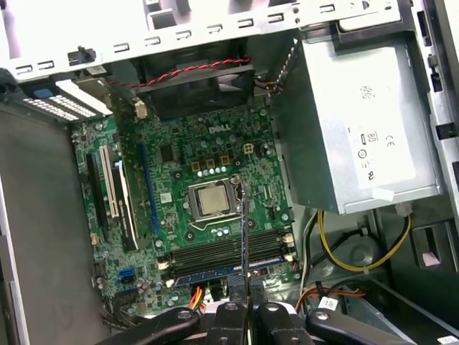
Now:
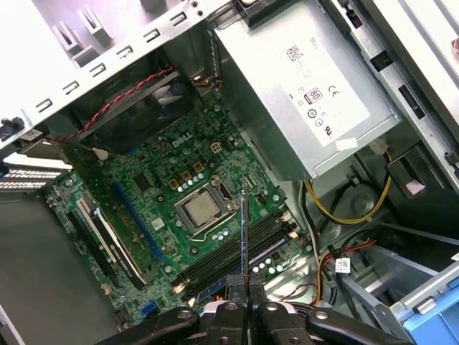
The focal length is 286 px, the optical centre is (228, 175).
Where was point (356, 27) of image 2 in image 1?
[435, 91]
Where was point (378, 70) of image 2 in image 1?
[439, 138]
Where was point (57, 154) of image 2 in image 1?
[102, 96]
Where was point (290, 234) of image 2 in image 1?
[285, 256]
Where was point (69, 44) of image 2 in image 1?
[151, 0]
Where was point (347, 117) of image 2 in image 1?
[393, 170]
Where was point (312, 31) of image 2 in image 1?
[391, 79]
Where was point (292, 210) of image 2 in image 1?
[295, 234]
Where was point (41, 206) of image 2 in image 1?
[65, 138]
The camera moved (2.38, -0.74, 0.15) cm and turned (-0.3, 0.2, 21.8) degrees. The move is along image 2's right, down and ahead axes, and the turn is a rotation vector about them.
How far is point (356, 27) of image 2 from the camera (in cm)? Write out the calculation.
Match in image 1: (435, 91)
Lens distortion: small
With the camera's turn undone = (435, 91) rotated by (0.3, -0.2, -21.8) degrees = (388, 19)
Disparity in x = 388 - 356 = 32 px
Pixels from centre = 388 - 228 = 160 px
Depth = (focal length × move right - pixels from centre × move ahead) / disparity = (286 × 2.38 - 160 × 0.15) / 32 = (680.68 - 24) / 32 = 656.68 / 32 = 20.5 cm
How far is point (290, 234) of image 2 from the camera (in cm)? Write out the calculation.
Match in image 1: (285, 256)
Lens distortion: small
With the camera's turn undone = (285, 256) rotated by (0.3, -0.2, -21.8) degrees = (310, 228)
Disparity in x = 310 - 290 = 20 px
Pixels from centre = 310 - 228 = 82 px
Depth = (focal length × move right - pixels from centre × move ahead) / disparity = (286 × 2.38 - 82 × 0.15) / 20 = (680.68 - 12.3) / 20 = 668.38 / 20 = 33.4 cm
